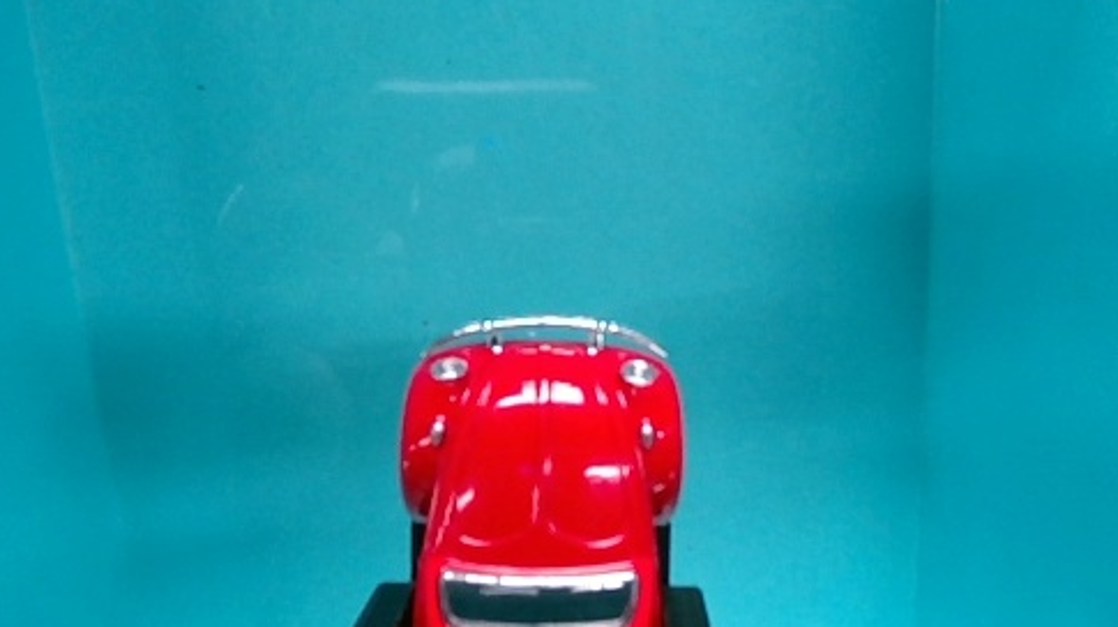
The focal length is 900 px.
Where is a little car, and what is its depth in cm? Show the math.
Position in the image: (542, 432)
Opposite edges: (416, 587), (662, 587)
Size in pixels = 662 - 416 = 246 px
Actual size ≈ 3.5 cm
Distance = focal length * actual size / size in pixels = 900 * 3.5 / 246 = 12.8 cm
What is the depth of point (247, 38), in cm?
20.4
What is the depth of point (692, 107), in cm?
22.0
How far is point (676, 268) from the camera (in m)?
0.229
